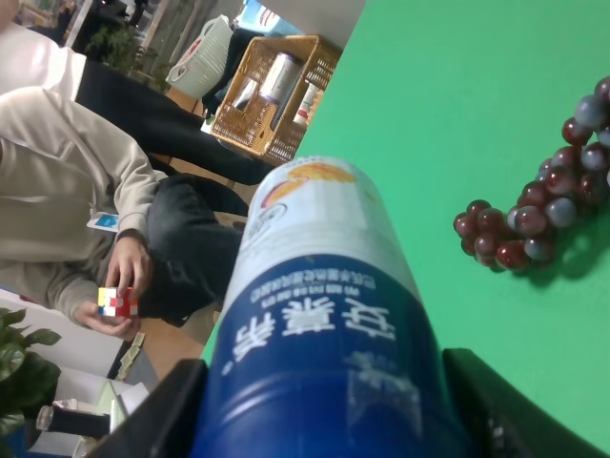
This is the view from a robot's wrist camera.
is the point at (29, 371) more distant from the lens than the wicker basket near (272, 91)
a. Yes b. No
a.

What's the additional depth of the point at (88, 27) compared with the point at (413, 80)?
a. 4607 mm b. 17509 mm c. 8982 mm d. 2364 mm
d.

Estimate the camera's range to the point at (314, 301).
a. 100 mm b. 56 mm
a.

